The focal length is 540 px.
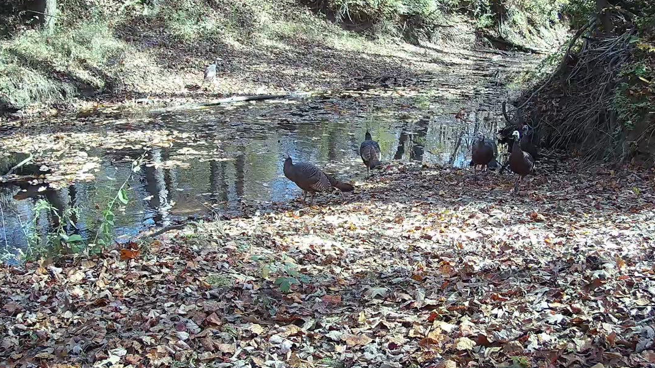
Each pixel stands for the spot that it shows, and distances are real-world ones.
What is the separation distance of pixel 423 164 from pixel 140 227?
6.39 metres

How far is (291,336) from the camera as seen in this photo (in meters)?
4.50

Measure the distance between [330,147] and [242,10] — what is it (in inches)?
609

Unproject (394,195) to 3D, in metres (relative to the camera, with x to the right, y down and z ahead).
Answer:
(1.25, 0.21, 10.02)

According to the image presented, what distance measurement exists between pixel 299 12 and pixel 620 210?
23313 mm

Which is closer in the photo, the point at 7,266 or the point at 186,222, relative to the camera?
the point at 7,266

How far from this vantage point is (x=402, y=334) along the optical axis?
173 inches

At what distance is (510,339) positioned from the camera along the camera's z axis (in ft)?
13.5

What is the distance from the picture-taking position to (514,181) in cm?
1050

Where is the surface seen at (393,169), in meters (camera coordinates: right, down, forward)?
(1.46, -0.33, 12.05)

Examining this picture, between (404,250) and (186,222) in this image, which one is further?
(186,222)

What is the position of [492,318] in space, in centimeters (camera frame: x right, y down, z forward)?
(137, 112, 449)

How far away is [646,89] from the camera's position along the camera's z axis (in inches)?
391

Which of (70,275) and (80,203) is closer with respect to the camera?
(70,275)

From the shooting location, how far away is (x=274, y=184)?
36.4ft

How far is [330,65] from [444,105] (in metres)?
7.44

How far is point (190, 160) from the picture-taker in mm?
12422

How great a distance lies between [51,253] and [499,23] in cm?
3269

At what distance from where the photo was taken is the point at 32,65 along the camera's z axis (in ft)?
56.9

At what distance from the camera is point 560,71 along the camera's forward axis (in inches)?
517

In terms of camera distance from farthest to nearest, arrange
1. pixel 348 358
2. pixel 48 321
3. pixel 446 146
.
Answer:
pixel 446 146 > pixel 48 321 > pixel 348 358

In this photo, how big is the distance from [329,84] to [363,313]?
18359mm

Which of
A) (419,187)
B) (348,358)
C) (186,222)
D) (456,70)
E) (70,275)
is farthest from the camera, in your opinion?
(456,70)
